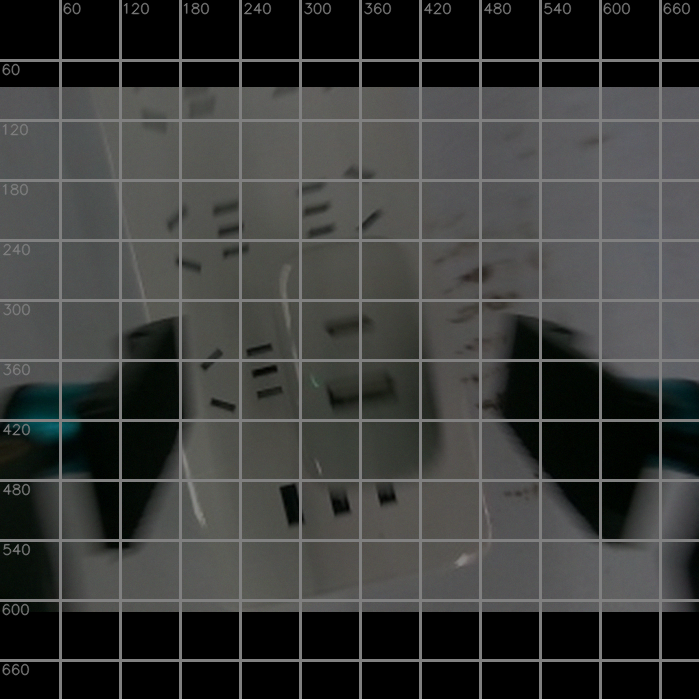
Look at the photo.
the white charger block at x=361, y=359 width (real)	1.7in
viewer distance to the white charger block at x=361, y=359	5.7in
